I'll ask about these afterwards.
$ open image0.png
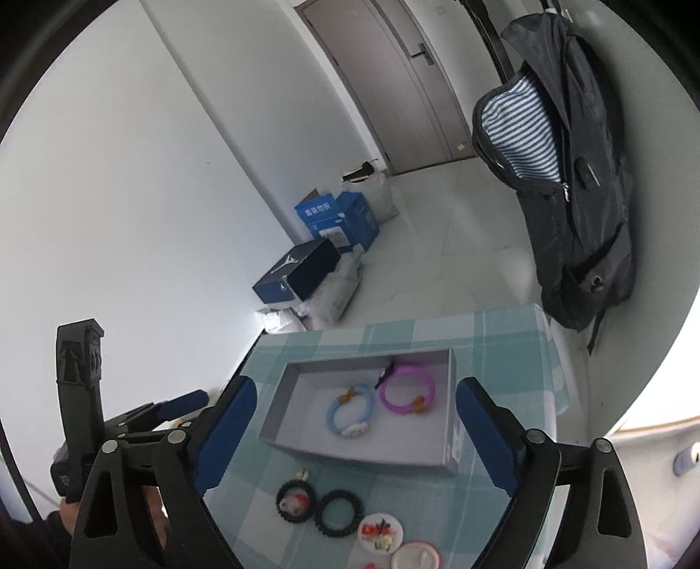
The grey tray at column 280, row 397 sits 27 centimeters from the camera.
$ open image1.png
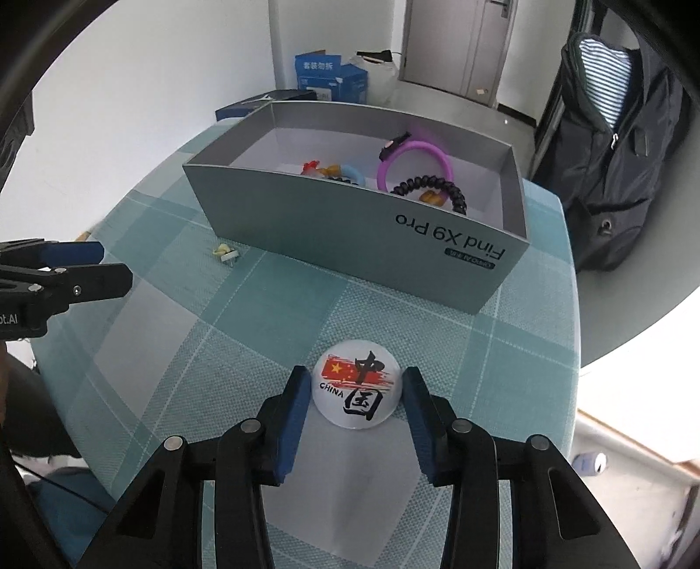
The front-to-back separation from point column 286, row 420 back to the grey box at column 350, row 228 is 4 centimeters.
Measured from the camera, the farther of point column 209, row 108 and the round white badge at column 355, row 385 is point column 209, row 108.
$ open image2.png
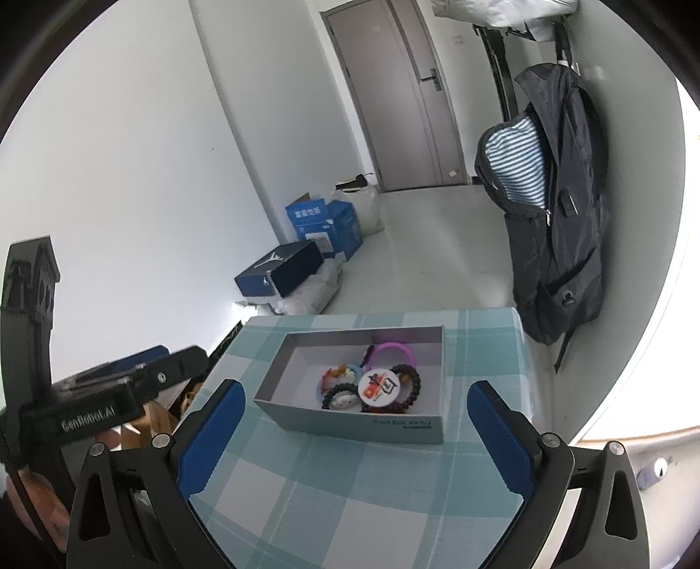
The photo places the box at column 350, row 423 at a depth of 21 centimeters.
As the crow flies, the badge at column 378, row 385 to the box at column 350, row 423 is 6 centimeters.
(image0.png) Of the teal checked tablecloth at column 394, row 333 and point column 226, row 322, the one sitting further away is point column 226, row 322.
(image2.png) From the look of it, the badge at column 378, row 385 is 26 centimeters from the camera.
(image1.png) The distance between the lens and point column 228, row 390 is 12 centimeters.
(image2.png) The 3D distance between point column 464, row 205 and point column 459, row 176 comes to 58 centimeters.
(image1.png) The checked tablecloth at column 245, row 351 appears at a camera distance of 13 centimeters.
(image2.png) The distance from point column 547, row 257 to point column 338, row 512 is 43 centimeters.
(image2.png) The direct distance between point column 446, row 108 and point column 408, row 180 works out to 79 centimeters.
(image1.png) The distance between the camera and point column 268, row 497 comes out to 10 centimeters.
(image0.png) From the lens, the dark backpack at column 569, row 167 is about 21 centimeters away.
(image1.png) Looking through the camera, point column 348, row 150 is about 18 centimeters away.
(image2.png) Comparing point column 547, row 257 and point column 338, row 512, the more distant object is point column 547, row 257.
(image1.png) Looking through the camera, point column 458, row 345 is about 13 centimeters away.
